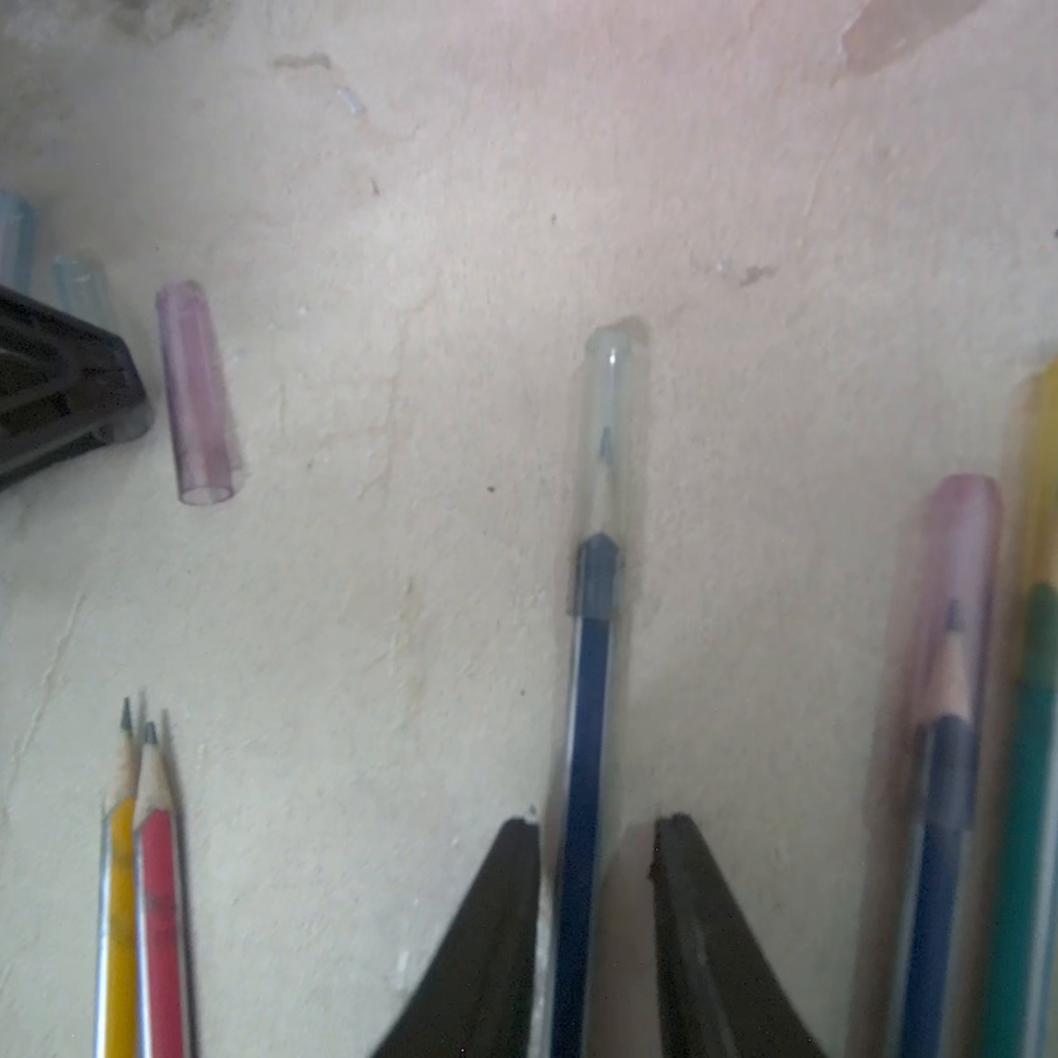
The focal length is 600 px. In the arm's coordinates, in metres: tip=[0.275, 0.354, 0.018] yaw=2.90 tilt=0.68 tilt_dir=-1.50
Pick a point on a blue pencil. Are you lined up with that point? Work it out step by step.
Blue pencil: pixel (580, 732)
Going straight down, the gripper lands at: (604, 858)
Offset right in the image ≈ -0.005 m
Offset up in the image ≈ 0.018 m
Image right, in the arm's axes = (cos(yaw), sin(yaw)) = (cos(2.90), sin(2.90)) = (-0.971, 0.239)
Image up, in the arm's axes = (-sin(yaw), cos(yaw)) = (-0.239, -0.971)
Move = offset right * image right + offset up * image up = -0.005 * (-0.971, 0.239) + 0.018 * (-0.239, -0.971) = (0.001, -0.019) m
Goal = tip + move = (0.275, 0.354) + (0.001, -0.019) = (0.276, 0.335) m
Length of the move = sqrt(0.001^2 + (-0.019)^2) = 0.019 m
Lined up (within 0.02 m)? 0.019 < 0.02, so yes
